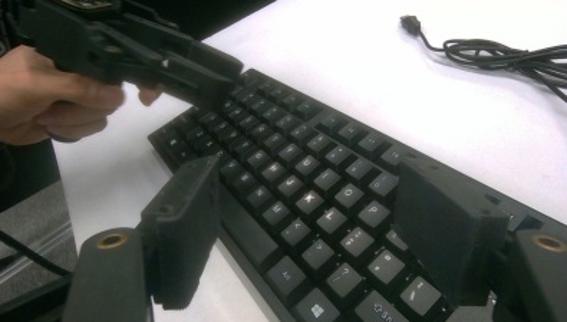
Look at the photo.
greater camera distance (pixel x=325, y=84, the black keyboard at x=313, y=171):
Pixel x=325, y=84
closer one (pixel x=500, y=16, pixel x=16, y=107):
Pixel x=16, y=107
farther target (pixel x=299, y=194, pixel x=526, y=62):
Pixel x=526, y=62
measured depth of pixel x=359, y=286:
15 centimeters
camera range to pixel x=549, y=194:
18 centimeters
